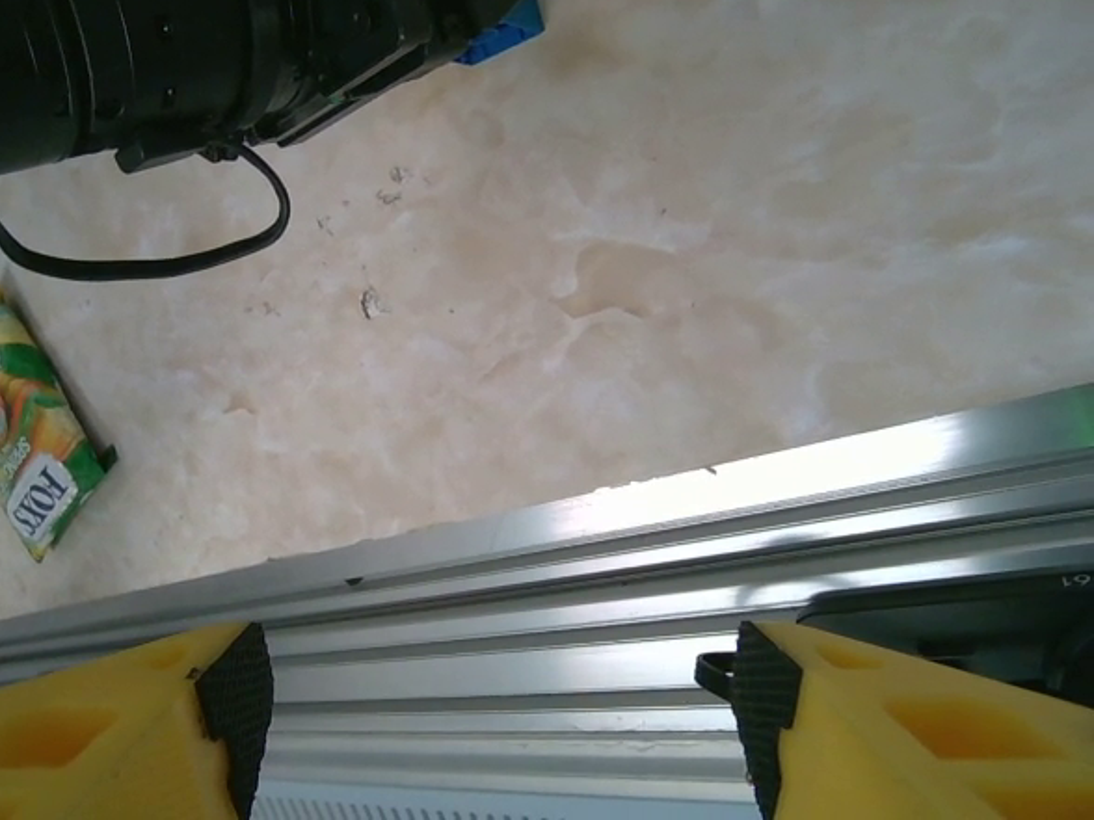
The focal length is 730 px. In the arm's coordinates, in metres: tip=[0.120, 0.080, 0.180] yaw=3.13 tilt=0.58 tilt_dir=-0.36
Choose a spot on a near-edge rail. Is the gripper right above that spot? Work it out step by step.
Near-edge rail: pixel (648, 551)
Where the gripper would land: (778, 370)
Offset right in the image ≈ -0.041 m
Offset up in the image ≈ -0.076 m
Image right, in the arm's axes = (cos(yaw), sin(yaw)) = (cos(3.13), sin(3.13)) = (-1.000, 0.012)
Image up, in the arm's axes = (-sin(yaw), cos(yaw)) = (-0.012, -1.000)
Move = offset right * image right + offset up * image up = -0.041 * (-1.000, 0.012) + (-0.076) * (-0.012, -1.000) = (0.042, 0.076) m
Goal = tip + move = (0.120, 0.080) + (0.042, 0.076) = (0.162, 0.156) m
Length of the move = sqrt(0.042^2 + 0.076^2) = 0.087 m
Lined up (within 0.02 m)? 0.087 >= 0.02, so no
